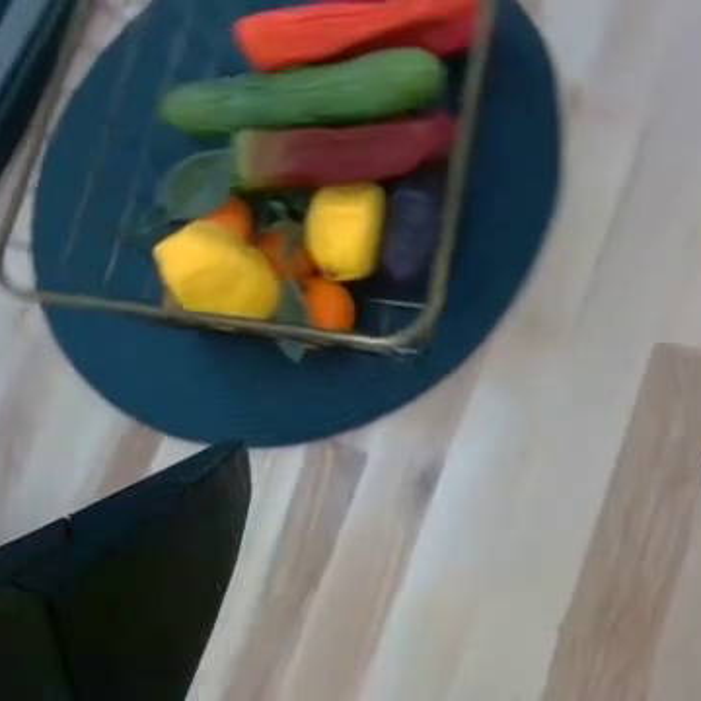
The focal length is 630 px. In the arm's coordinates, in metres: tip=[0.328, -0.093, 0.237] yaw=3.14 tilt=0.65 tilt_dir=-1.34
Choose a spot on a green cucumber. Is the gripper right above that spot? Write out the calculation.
Green cucumber: at (367, 88)
Going straight down, the gripper lands at: (522, 517)
Offset right in the image: about -0.071 m
Offset up in the image: about 0.228 m
Image right, in the arm's axes = (cos(yaw), sin(yaw)) = (cos(3.14), sin(3.14)) = (-1.000, 0.002)
Image up, in the arm's axes = (-sin(yaw), cos(yaw)) = (-0.002, -1.000)
Move = offset right * image right + offset up * image up = -0.071 * (-1.000, 0.002) + 0.228 * (-0.002, -1.000) = (0.071, -0.228) m
Target = tip + move = (0.328, -0.093) + (0.071, -0.228) = (0.399, -0.321) m
Distance to move = sqrt(0.071^2 + (-0.228)^2) = 0.239 m
Lined up (within 0.02 m)? 0.239 >= 0.02, so no
